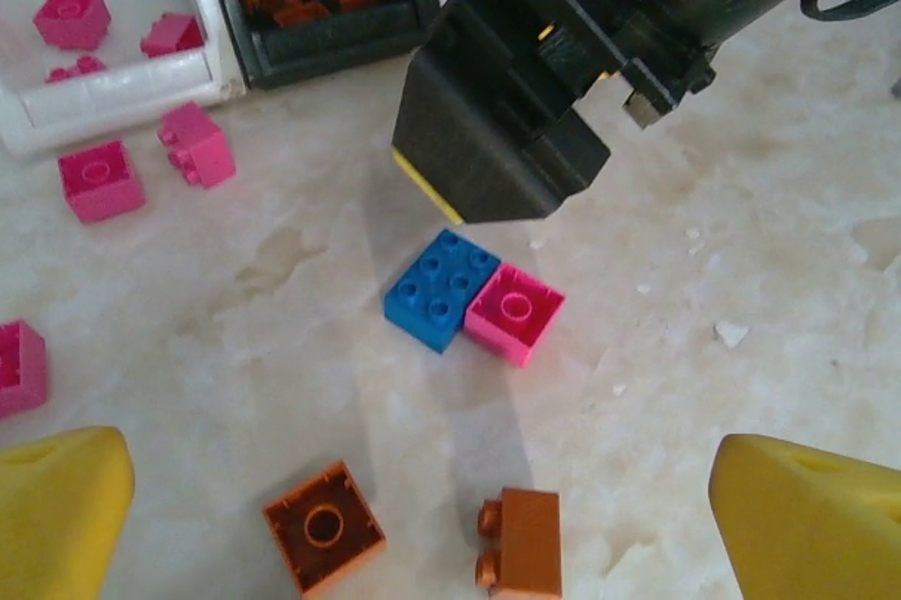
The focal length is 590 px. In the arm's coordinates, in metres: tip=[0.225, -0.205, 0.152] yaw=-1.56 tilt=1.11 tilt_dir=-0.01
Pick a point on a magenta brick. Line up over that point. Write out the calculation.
Magenta brick: at (514, 311)
Spot straight below the gripper: (403, 586)
Error right in the picture ≈ 0.045 m
Error up in the picture ≈ 0.102 m
Picture right, in the arm's axes = (cos(yaw), sin(yaw)) = (cos(-1.56), sin(-1.56)) = (0.011, -1.000)
Picture up, in the arm's axes = (-sin(yaw), cos(yaw)) = (1.000, 0.011)
Move = error right · picture right + error up · picture up = 0.045 · (0.011, -1.000) + 0.102 · (1.000, 0.011) = (0.102, -0.044) m
Target = tip + move = (0.225, -0.205) + (0.102, -0.044) = (0.327, -0.249) m
Length of the move = √(0.102² + (-0.044)²) = 0.111 m
Lined up before the move (within 0.02 m)? 0.111 ≥ 0.02, so no
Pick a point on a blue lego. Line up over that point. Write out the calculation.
Blue lego: at (441, 290)
Spot straight below the gripper: (403, 586)
Error right in the picture ≈ 0.014 m
Error up in the picture ≈ 0.111 m
Picture right, in the arm's axes = (cos(yaw), sin(yaw)) = (cos(-1.56), sin(-1.56)) = (0.011, -1.000)
Picture up, in the arm's axes = (-sin(yaw), cos(yaw)) = (1.000, 0.011)
Move = error right · picture right + error up · picture up = 0.014 · (0.011, -1.000) + 0.111 · (1.000, 0.011) = (0.111, -0.013) m
Target = tip + move = (0.225, -0.205) + (0.111, -0.013) = (0.336, -0.218) m
Length of the move = √(0.111² + (-0.013)²) = 0.112 m
Lined up before the move (within 0.02 m)? 0.112 ≥ 0.02, so no
